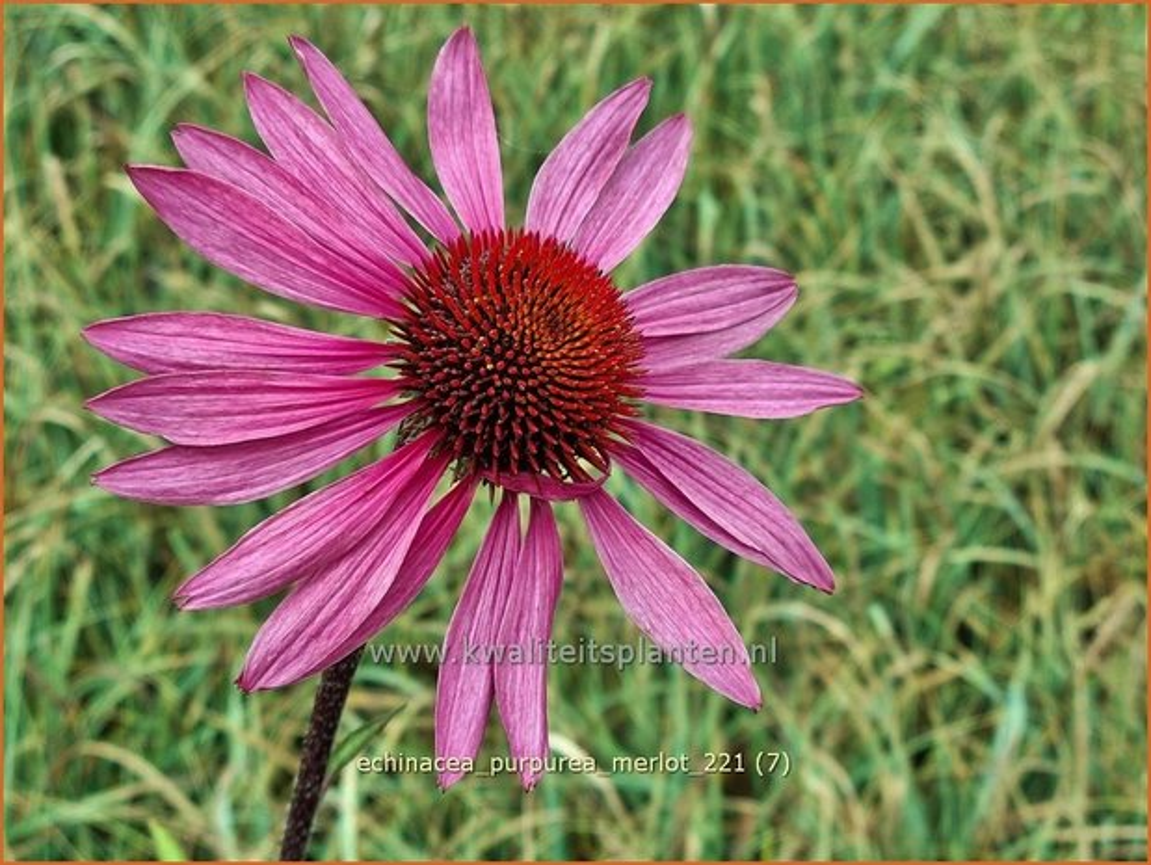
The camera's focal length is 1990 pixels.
1. How wide do my fingers need to spread to hold the flower at column 454, row 385? Answer in m. Return JSON.
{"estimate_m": 0.117}
2. Tell me how wide the spiky central cone at column 519, row 356 is. Answer in m. Return JSON.
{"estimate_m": 0.036}
3. how long the pink petal at column 244, row 462 in real life
Answer in m. Return JSON.
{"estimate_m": 0.042}
4. Let me know the depth of the hairy stem at column 317, row 756. Answer in m. Return JSON.
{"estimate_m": 0.282}
